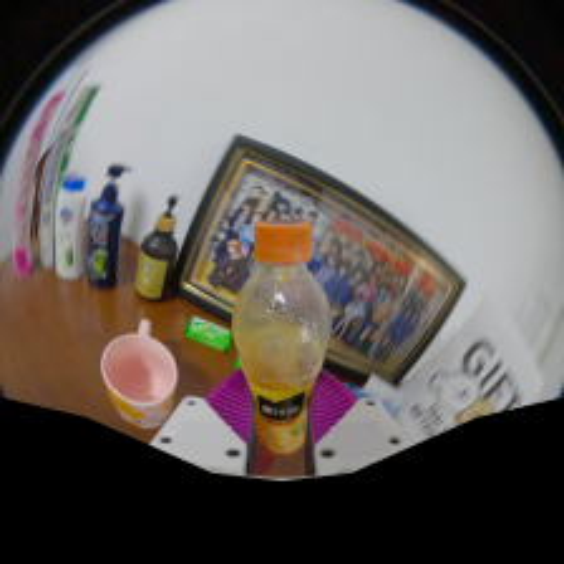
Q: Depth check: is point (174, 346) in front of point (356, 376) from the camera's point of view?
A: Yes.
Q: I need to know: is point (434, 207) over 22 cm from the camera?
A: Yes.
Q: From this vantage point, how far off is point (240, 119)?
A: Roughly 39.0 cm from the viewpoint.
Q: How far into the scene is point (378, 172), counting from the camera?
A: Approximately 40.7 cm.
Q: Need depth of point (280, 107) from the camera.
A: The camera is 37.2 cm from point (280, 107).
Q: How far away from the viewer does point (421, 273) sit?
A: Roughly 42.3 cm.
